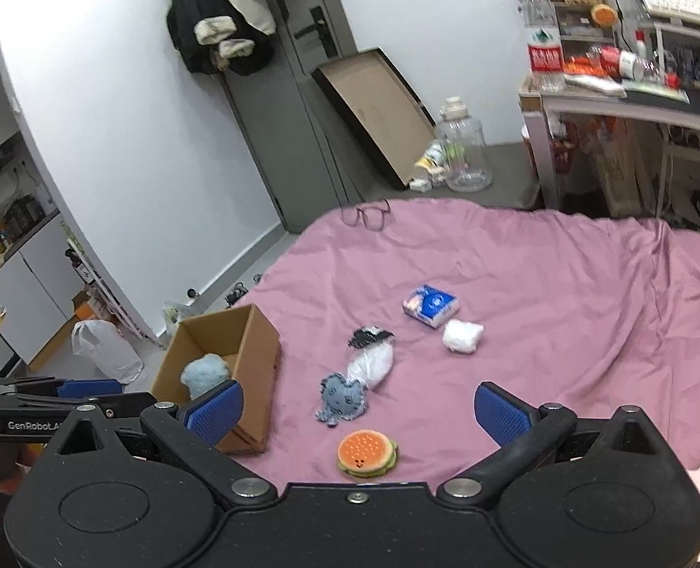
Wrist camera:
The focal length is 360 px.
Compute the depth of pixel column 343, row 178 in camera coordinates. roughly 154.3cm
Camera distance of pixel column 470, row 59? roughly 91.2cm
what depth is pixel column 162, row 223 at roughly 142.7cm
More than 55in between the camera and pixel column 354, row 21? no
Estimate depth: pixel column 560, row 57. roughly 45.8cm
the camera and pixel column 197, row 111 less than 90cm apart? no
